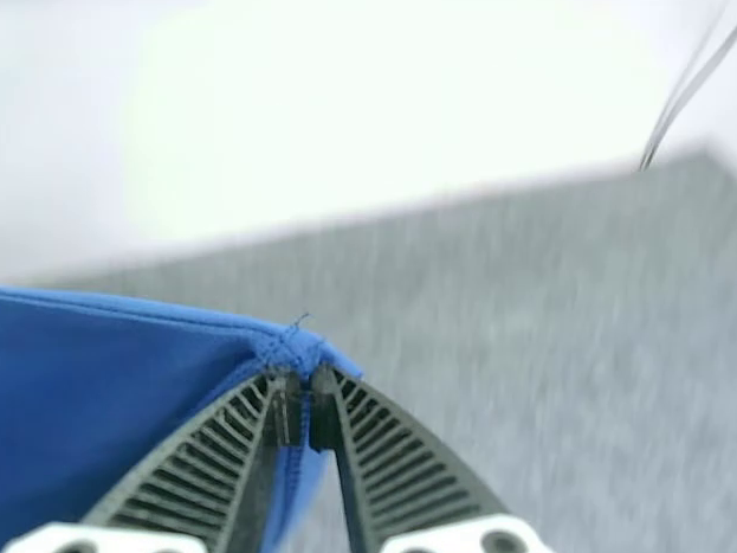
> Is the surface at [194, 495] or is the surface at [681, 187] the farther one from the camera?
the surface at [681, 187]
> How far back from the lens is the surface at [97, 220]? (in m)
~0.432 metres
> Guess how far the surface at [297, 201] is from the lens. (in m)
~0.462 metres
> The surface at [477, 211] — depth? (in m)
~0.466 metres
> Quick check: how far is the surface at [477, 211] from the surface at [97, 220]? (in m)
~0.315 metres
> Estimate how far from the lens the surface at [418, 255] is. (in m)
~0.432 metres
